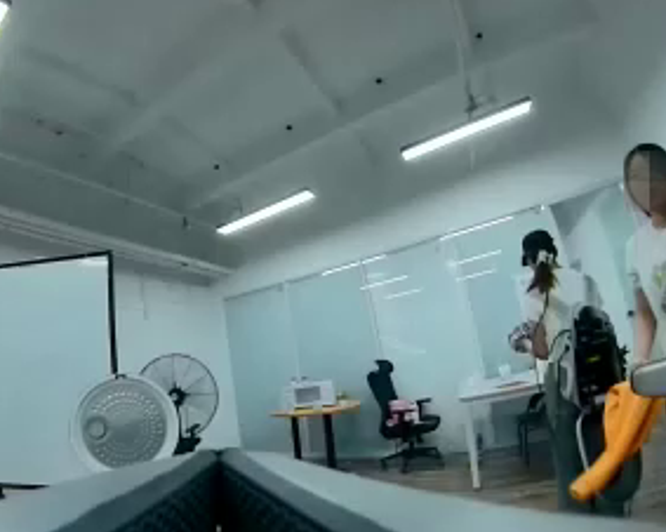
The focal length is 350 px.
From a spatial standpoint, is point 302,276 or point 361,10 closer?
point 361,10

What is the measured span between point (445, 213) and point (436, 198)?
0.678 ft

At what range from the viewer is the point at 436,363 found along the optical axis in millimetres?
4000

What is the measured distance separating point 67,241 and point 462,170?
178.12 inches

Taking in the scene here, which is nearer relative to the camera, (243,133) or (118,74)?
(118,74)

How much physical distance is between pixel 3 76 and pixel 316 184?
391.9 centimetres

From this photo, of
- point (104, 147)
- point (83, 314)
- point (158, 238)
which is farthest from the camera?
point (158, 238)

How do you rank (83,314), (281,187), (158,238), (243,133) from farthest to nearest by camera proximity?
(281,187)
(158,238)
(243,133)
(83,314)

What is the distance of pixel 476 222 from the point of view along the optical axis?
414.1 centimetres

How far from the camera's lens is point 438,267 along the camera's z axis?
13.814ft

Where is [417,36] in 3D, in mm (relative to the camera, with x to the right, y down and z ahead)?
(896, -2104, 3137)

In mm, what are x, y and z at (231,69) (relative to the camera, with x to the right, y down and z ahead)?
(-816, -1802, 2903)

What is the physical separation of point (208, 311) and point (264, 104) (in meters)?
3.066

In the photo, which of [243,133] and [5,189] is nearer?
[5,189]

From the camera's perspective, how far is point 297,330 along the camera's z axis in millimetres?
4687

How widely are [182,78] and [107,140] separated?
46.61 inches

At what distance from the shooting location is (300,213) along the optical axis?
5002 mm

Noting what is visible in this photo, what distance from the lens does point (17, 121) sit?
235.5 centimetres

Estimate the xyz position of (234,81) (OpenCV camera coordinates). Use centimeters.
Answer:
(-83.5, -175.8, 304.5)

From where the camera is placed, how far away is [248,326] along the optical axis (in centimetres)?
499.7

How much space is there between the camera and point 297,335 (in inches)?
184.05

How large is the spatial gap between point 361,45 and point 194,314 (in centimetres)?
392.1

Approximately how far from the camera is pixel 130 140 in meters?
3.077
